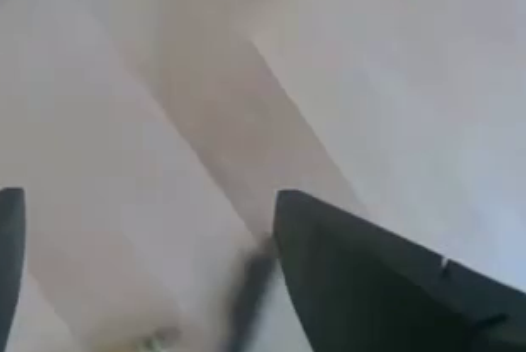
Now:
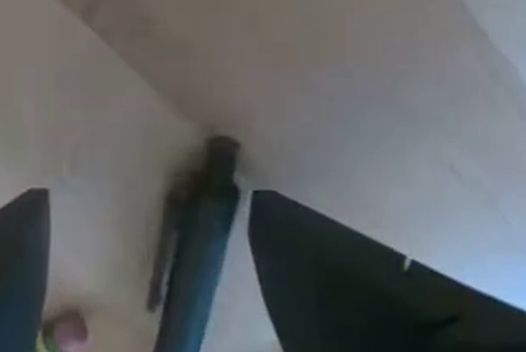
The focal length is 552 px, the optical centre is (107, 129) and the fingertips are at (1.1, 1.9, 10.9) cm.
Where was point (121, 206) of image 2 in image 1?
[213, 266]
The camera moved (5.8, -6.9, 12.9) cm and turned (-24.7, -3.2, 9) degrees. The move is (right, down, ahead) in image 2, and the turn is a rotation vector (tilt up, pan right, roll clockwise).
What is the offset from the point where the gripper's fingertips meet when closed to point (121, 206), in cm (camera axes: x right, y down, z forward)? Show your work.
In image 1: (213, 266)
Lens distortion: small
With the camera's turn undone = (213, 266) rotated by (24.7, 3.2, -9) degrees = (246, 4)
Disparity in y = 4 - 206 = -202 px
Pixels from centre = 4 - 129 = -125 px
Depth = (focal length · move down - pixels from centre · move ahead) / disparity = (552 · (-6.9) - (-125) · 12.9) / (-202) = (-3808.8 - (-1612.5)) / (-202) = -2196.3 / (-202) = 10.9 cm
Right of the camera = (x - centre x) · depth / focal length = (121 - 107) · 10.9 / 552 = 0.3 cm
Down from the camera = (y - centre y) · depth / focal length = (206 - 129) · 10.9 / 552 = 1.5 cm
Offset = (right, down, depth) - fingertips = (0.3, 1.5, 10.9) - (1.1, 1.9, 10.9) = (-0.8, -0.4, 0.0) cm
Between the fingers? yes
